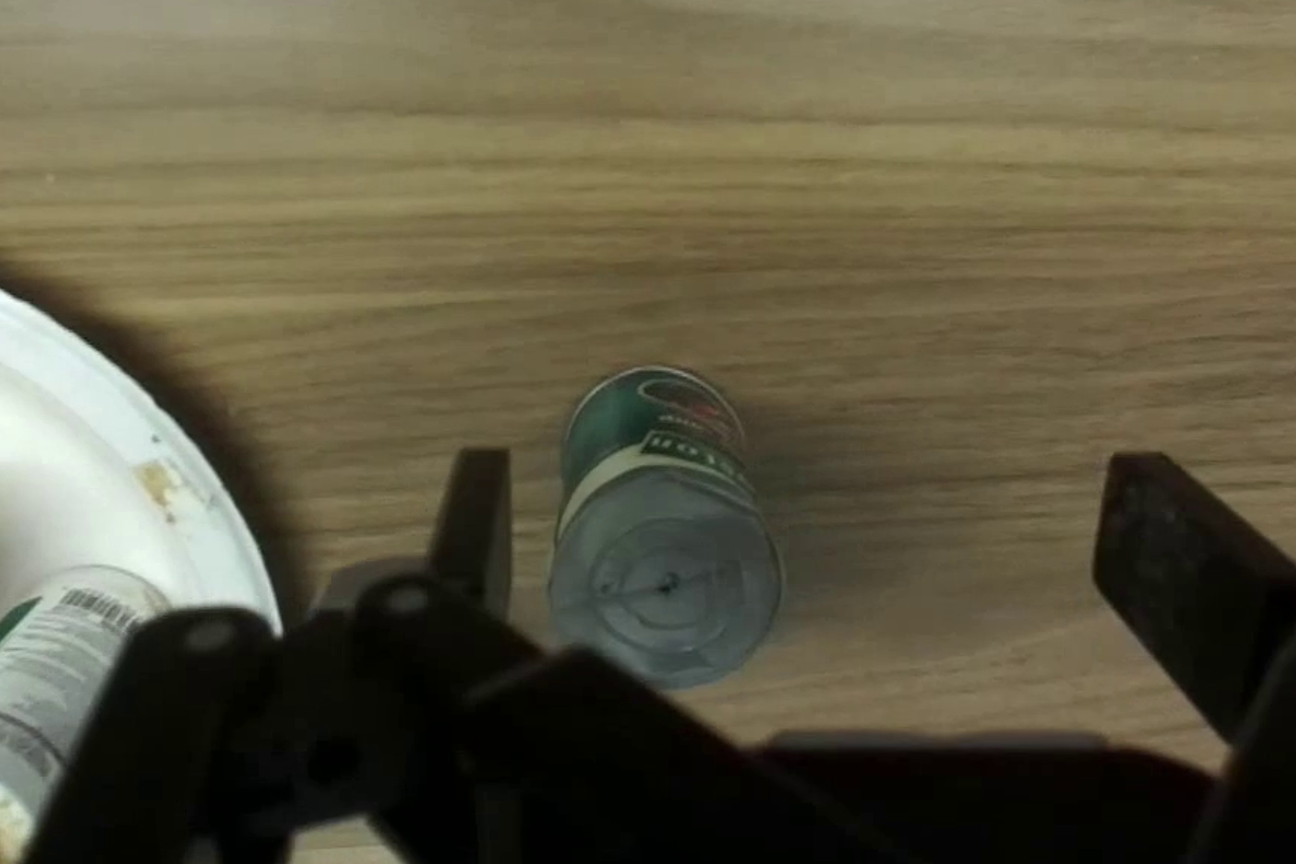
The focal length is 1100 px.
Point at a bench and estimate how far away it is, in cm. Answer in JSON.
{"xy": [837, 91], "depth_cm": 24.4}
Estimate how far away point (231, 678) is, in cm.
10.1
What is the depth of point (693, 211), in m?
0.252
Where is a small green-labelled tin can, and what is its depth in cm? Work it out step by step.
Location: (672, 541)
Edge pixels: (557, 516), (771, 539)
Apparent size = sqrt((771 - 557)^2 + (539 - 516)^2) = 215 px
True size ≈ 4.0 cm
Depth = focal length * true size / apparent size = 1100 * 4.0 / 215 = 20.5 cm
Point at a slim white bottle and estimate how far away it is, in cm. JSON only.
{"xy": [18, 693], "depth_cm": 22.5}
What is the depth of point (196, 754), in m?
0.091
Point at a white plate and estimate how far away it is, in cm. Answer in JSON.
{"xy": [48, 393], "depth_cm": 25.8}
